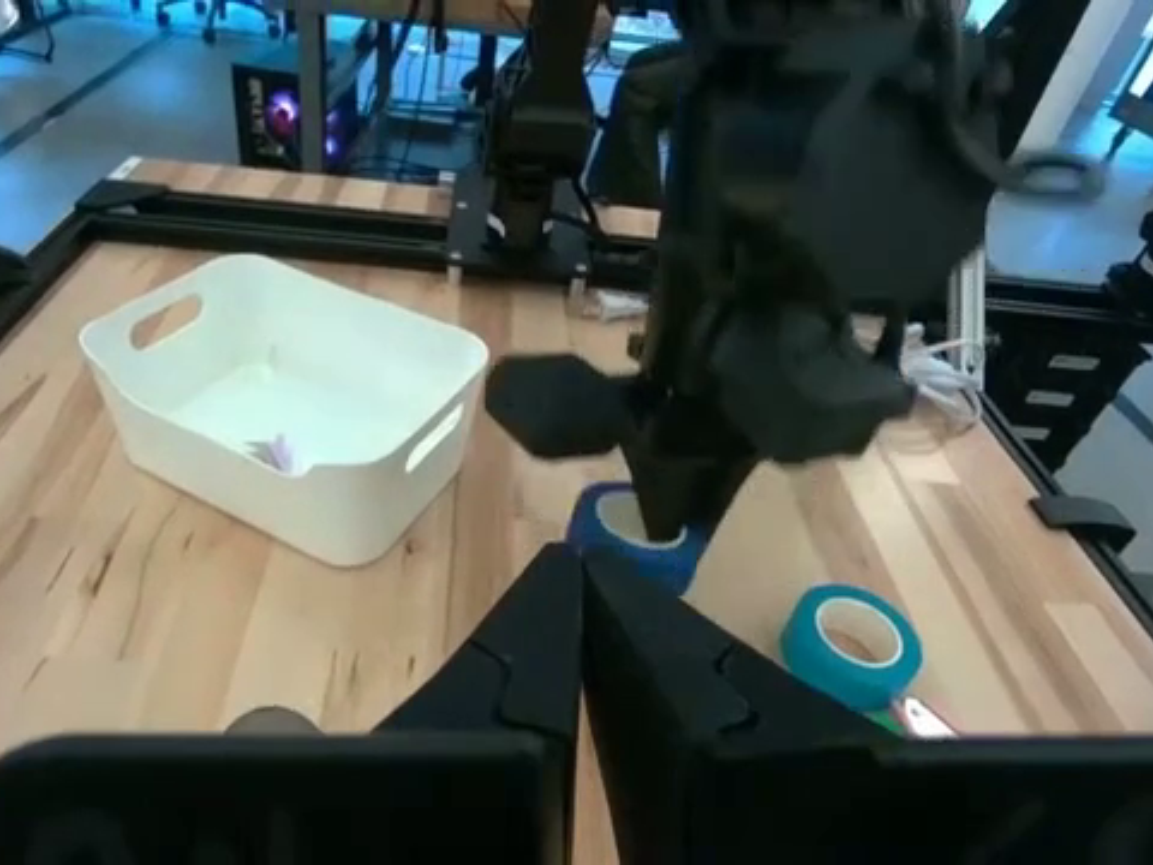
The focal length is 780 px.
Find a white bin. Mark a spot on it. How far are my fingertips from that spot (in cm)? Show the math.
Where the fingertips would meet: at (581, 576), depth ≈ 11.0 cm
White bin: at (294, 397), depth ≈ 51.6 cm
Forward = object depth - fingertip depth = 51.6 - 11.0 = 40.6 cm
Right of the fingertips ≈ -15.3 cm
Down from the fingertips ≈ -4.7 cm
Straight-line distance = √(forward² + right² + down²) = √(40.6² + (-15.3)² + (-4.7)²) = 43.6 cm
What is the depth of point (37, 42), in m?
3.843
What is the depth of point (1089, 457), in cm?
205.4
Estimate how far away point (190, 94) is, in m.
3.469
